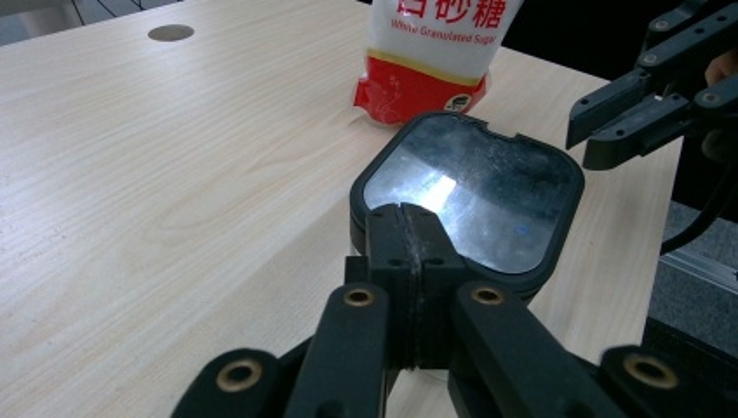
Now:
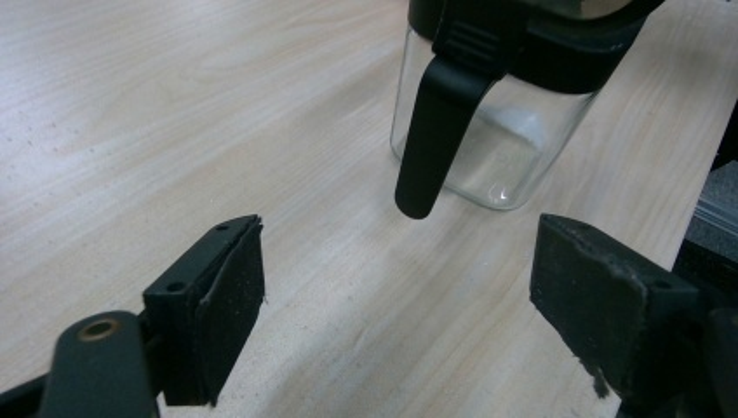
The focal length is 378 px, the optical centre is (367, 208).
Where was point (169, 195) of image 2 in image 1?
[130, 393]
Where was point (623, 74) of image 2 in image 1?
hidden
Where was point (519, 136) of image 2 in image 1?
hidden
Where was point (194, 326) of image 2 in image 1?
on the gripper
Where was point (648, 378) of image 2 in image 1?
on the gripper
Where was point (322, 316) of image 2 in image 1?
out of view
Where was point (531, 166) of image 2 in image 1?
hidden
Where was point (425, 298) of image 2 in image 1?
out of view
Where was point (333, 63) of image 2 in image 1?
[294, 211]
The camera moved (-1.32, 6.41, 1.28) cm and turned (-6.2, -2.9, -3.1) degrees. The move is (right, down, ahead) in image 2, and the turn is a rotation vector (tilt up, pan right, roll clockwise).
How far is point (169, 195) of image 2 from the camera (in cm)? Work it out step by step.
Match in image 1: (130, 393)
Lens distortion: small
With the camera's turn undone = (130, 393) rotated by (6.2, 2.9, 3.1) degrees = (157, 329)
Parallax in y = 329 - 195 = 134 px
Pixels from centre = 329 - 208 = 121 px
Depth = (focal length × move down - pixels from centre × move ahead) / parallax = (378 × 6.41 - 121 × 1.28) / 134 = (2422.98 - 154.88) / 134 = 2268.1 / 134 = 16.9 cm
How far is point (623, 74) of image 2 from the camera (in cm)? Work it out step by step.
Match in image 1: hidden, so can't triangulate
Depth by eye ≈ 25.6 cm
